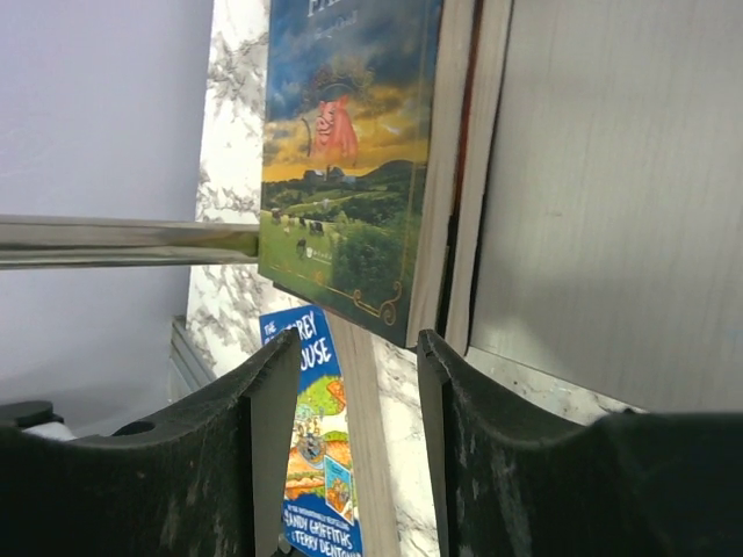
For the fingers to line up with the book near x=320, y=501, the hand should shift 3.5 centimeters left.
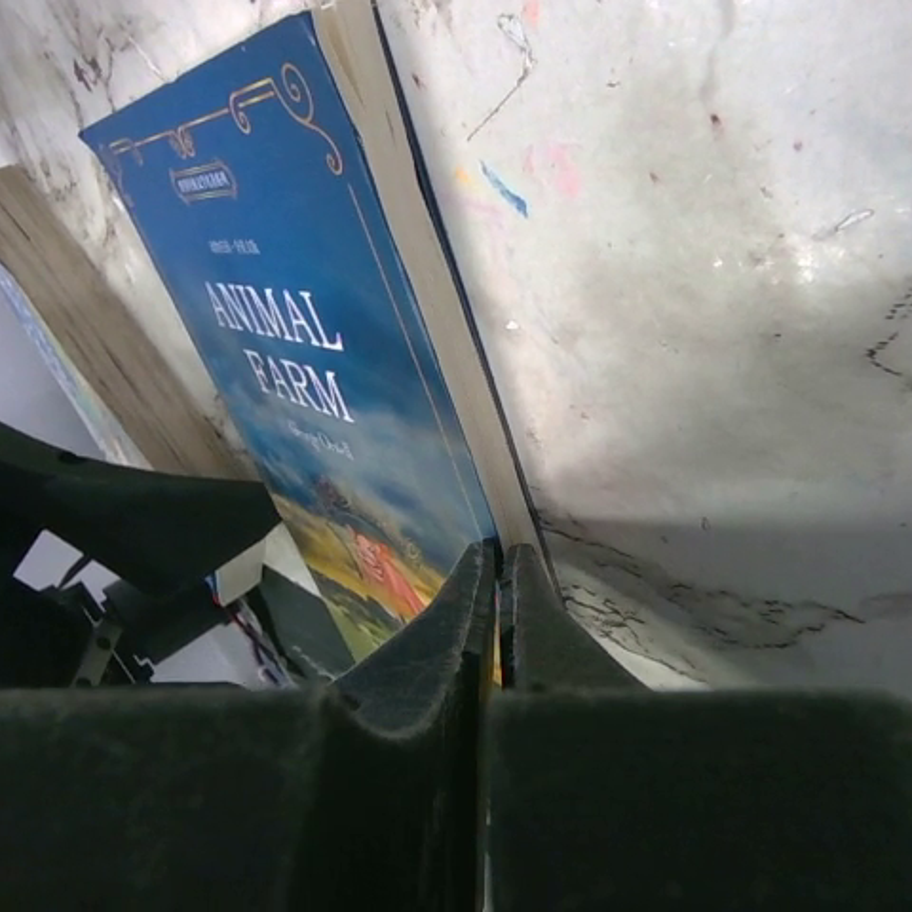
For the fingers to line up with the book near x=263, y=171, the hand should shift 4.6 centimeters left.
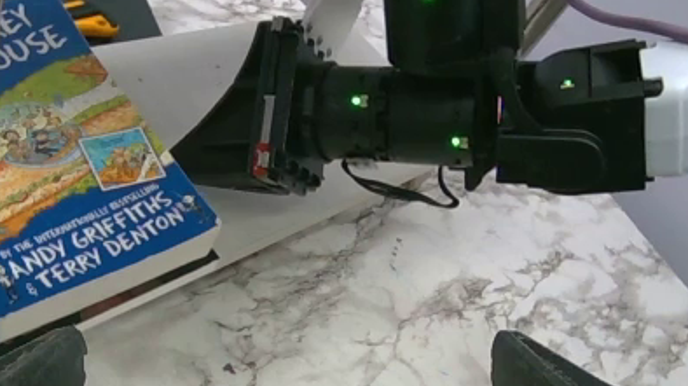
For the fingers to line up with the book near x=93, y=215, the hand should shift 11.2 centimeters left.
